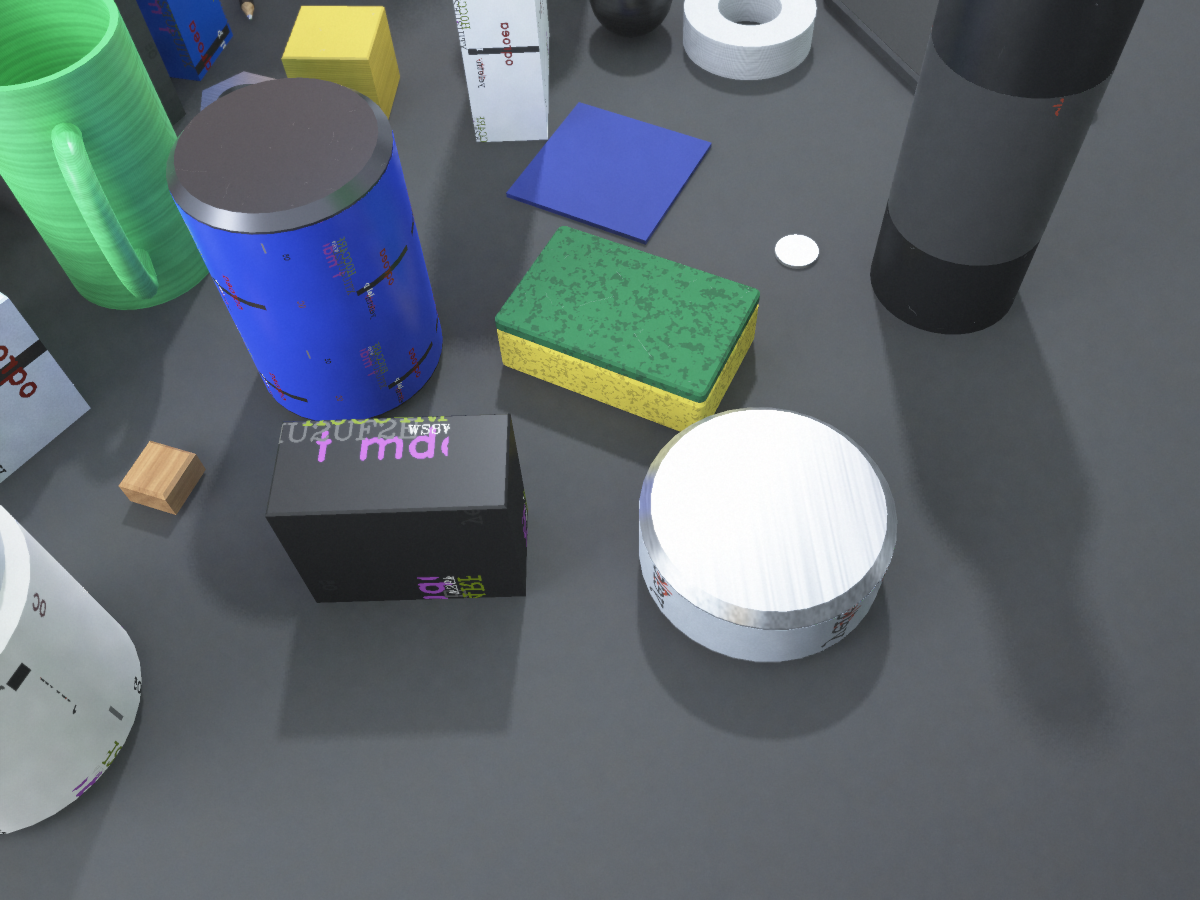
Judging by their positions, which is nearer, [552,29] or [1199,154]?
[1199,154]

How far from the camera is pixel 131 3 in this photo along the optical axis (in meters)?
0.467

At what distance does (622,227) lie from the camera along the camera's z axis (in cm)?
46.3

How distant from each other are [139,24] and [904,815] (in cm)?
45.7

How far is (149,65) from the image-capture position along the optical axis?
48.9 cm

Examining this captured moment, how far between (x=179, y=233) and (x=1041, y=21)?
33.2cm

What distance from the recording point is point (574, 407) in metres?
0.412

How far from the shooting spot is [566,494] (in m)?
0.390

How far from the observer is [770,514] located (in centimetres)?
34.2

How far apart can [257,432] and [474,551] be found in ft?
0.410

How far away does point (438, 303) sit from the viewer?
445mm

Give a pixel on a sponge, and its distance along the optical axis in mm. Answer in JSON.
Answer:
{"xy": [628, 328], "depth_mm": 396}

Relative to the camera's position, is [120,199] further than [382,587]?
Yes

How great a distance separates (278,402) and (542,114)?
18.6 cm

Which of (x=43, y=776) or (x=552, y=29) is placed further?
(x=552, y=29)

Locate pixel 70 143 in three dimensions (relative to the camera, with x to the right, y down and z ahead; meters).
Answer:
(-0.184, -0.107, 0.363)

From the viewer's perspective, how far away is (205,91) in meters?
0.498

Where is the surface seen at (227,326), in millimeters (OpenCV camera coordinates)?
(-157, -52, 442)

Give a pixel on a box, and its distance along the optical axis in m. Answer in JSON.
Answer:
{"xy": [402, 507], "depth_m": 0.317}
